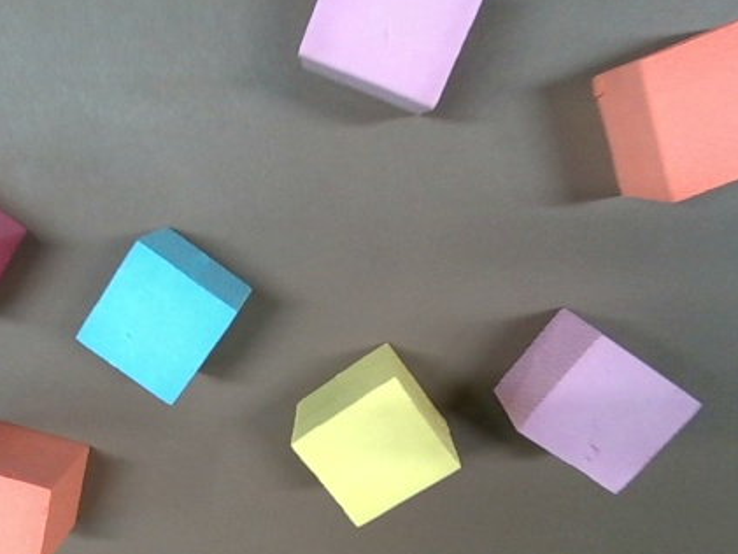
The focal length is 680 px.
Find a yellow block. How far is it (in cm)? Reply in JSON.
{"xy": [376, 433], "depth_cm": 33.9}
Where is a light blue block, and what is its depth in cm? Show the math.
Pixel: (163, 314)
Opposite edges: (112, 276), (214, 348)
Size in the image = √((214 − 112)² + (348 − 276)²) = 125 px
Actual size ≈ 6.0 cm
Depth = focal length × actual size ÷ size in the image = 680 × 6.0 ÷ 125 = 32.6 cm
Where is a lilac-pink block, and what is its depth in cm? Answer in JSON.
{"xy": [595, 398], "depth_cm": 32.6}
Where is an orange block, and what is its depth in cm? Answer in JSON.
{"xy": [11, 497], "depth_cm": 37.1}
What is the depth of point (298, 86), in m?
0.347
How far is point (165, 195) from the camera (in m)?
0.370
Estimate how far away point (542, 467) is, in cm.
40.3
